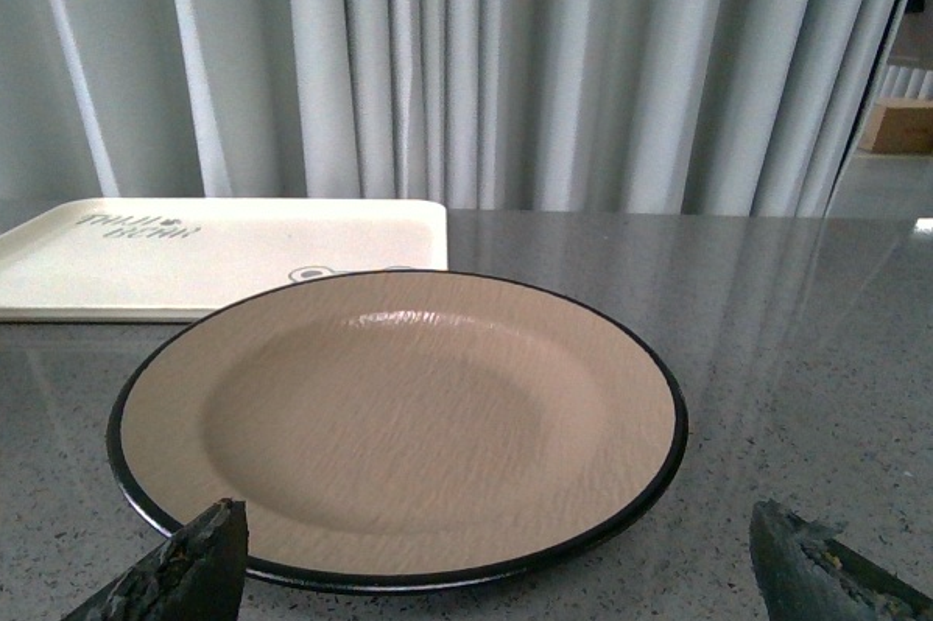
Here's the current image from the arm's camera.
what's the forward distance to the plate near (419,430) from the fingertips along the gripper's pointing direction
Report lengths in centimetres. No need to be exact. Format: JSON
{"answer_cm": 15}

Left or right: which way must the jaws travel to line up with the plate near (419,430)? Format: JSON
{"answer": "left"}

